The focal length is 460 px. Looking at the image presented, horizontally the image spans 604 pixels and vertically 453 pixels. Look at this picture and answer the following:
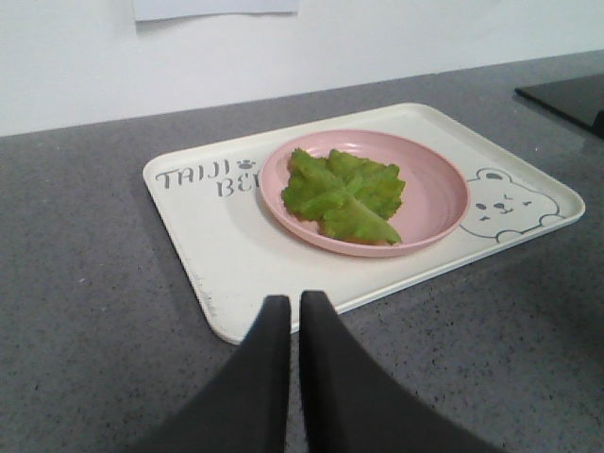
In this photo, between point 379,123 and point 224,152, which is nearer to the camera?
point 224,152

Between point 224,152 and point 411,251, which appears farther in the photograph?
point 224,152

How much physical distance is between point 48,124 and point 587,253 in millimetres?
597

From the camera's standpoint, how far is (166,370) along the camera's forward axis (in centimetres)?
30.3

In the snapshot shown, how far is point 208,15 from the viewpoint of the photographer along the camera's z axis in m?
0.571

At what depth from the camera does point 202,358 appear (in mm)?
311

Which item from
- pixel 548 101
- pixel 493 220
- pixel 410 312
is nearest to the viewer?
pixel 410 312

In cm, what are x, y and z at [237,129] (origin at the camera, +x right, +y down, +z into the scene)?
(-6.8, -9.8, 59.0)

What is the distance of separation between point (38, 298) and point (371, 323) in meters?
0.249

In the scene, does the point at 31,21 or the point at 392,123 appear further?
the point at 392,123

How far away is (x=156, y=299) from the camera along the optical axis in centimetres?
35.3

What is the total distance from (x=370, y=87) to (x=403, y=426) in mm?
688

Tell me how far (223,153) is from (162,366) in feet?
0.920

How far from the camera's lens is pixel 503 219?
0.445 metres

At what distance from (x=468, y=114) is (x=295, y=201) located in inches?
13.38

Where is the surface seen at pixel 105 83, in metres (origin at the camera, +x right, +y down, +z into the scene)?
(-0.227, -0.151, 0.571)

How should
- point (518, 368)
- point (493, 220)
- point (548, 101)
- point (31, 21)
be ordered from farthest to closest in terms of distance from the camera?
1. point (548, 101)
2. point (31, 21)
3. point (493, 220)
4. point (518, 368)

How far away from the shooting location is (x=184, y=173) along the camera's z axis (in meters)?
0.498

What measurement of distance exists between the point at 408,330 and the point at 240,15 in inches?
17.34

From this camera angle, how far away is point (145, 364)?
306 mm

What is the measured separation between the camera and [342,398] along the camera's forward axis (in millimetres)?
71

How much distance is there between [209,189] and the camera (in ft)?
1.555

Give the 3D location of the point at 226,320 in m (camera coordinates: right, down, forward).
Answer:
(-0.046, 0.082, 0.337)
